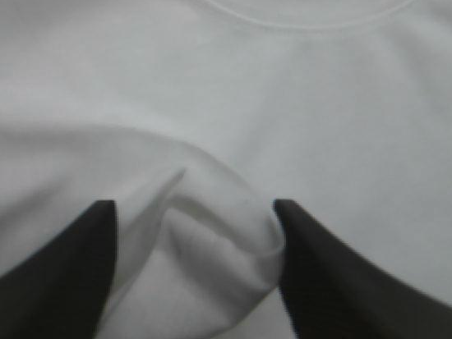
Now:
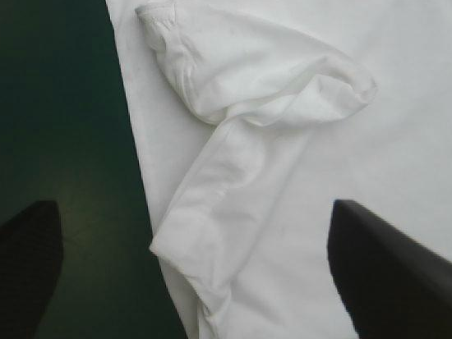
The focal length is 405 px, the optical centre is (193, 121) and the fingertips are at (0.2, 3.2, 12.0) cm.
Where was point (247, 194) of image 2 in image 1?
out of view
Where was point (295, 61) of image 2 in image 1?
[122, 190]
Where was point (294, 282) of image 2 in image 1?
out of view
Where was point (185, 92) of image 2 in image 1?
out of view
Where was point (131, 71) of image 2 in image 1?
out of view
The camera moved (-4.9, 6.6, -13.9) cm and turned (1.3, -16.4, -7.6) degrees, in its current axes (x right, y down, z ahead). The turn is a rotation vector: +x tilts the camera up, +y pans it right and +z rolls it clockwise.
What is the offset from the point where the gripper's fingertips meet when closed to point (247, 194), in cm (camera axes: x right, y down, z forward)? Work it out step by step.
In image 1: out of view, so can't triangulate
Depth ≈ 25.2 cm
Right of the camera = (x - centre x) * depth / focal length = (247 - 193) * 25.2 / 405 = 3.4 cm
Down from the camera = (y - centre y) * depth / focal length = (194 - 121) * 25.2 / 405 = 4.5 cm
Offset = (right, down, depth) - fingertips = (3.4, 4.5, 25.2) - (0.2, 3.2, 12.0) = (3.2, 1.3, 13.2) cm
Would closing now pinch that exact spot? no
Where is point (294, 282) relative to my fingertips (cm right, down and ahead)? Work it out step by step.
In image 1: out of view, so can't triangulate
Depth ≈ 26.7 cm
Right of the camera = (x - centre x) * depth / focal length = (294 - 193) * 26.7 / 405 = 6.7 cm
Down from the camera = (y - centre y) * depth / focal length = (282 - 121) * 26.7 / 405 = 10.6 cm
Offset = (right, down, depth) - fingertips = (6.7, 10.6, 26.7) - (0.2, 3.2, 12.0) = (6.5, 7.4, 14.7) cm
Would closing now pinch that exact spot? no
